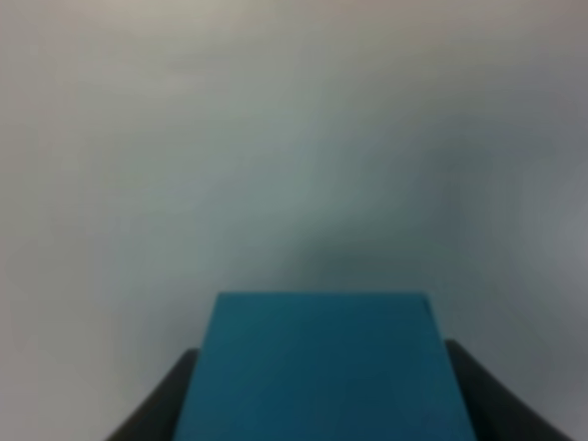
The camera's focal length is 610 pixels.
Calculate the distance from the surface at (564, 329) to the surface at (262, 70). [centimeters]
14 centimeters
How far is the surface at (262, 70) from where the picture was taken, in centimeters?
19 centimeters
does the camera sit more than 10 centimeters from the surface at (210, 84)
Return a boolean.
true
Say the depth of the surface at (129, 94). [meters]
0.19 meters
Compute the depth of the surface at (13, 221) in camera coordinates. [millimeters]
197 millimeters
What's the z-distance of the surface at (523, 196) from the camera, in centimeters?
20 centimeters
